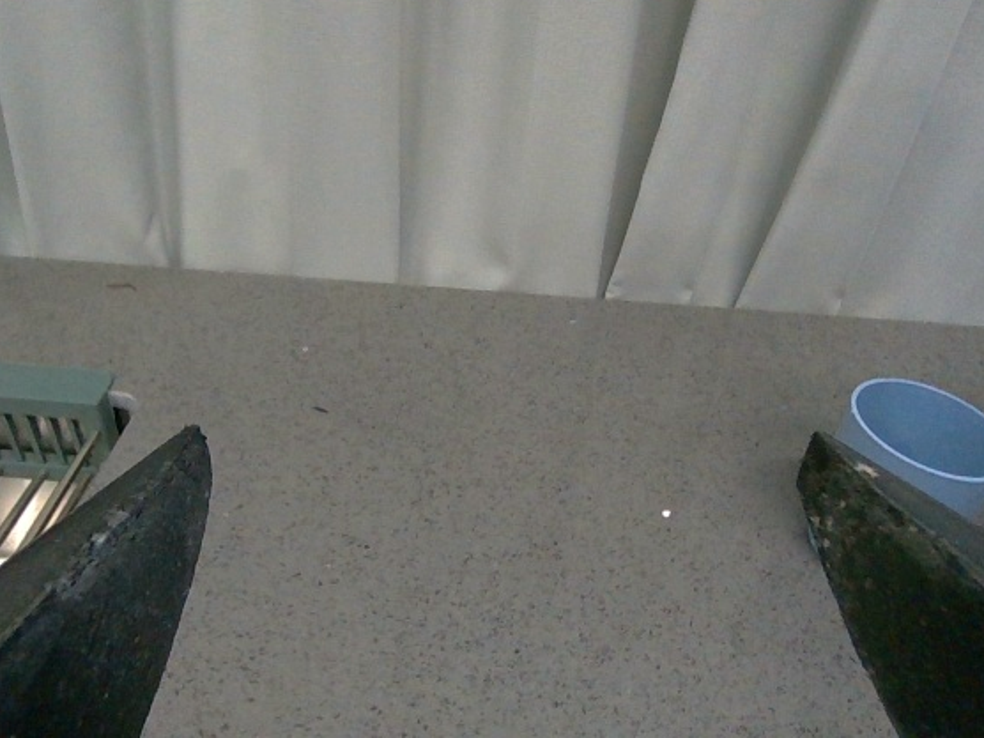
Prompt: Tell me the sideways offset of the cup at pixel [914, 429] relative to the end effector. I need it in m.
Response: 0.281 m right

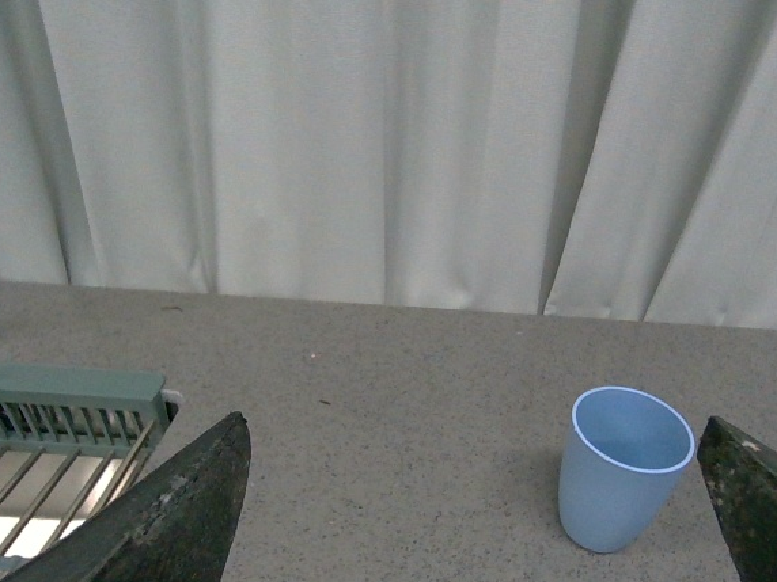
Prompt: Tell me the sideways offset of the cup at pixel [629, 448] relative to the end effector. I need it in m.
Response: 0.147 m right

